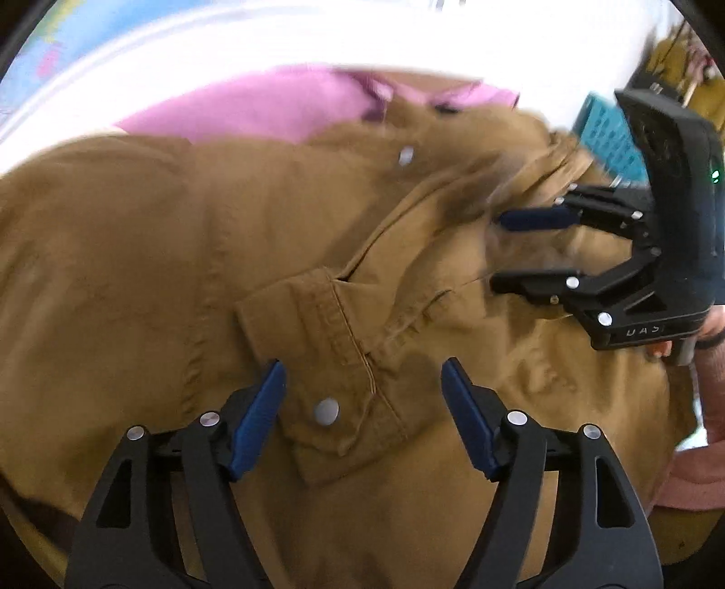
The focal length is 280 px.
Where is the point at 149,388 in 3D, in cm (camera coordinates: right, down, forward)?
(-9.7, 4.3, 9.5)

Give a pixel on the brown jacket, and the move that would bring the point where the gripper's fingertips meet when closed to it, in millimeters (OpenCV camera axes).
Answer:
(226, 253), offset (-68, -55, -2)

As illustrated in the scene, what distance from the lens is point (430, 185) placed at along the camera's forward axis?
156mm

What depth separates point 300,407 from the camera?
107 mm

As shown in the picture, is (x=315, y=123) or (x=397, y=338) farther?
(x=315, y=123)

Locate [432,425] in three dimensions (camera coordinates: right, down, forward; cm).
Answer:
(3.0, 5.6, 10.7)

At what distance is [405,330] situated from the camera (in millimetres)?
119

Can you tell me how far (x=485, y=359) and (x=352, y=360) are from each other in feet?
0.194

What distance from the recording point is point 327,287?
0.120 metres

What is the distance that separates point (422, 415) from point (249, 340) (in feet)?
0.261

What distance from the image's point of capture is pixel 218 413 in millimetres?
70

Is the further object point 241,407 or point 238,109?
point 238,109

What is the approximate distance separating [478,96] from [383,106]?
0.566 ft

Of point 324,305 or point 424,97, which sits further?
point 424,97

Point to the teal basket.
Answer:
[607,135]

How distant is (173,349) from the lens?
116 mm

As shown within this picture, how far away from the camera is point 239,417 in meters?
0.070

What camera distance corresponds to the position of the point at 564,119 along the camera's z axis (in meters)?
0.469

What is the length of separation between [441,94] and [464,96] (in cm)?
4.4
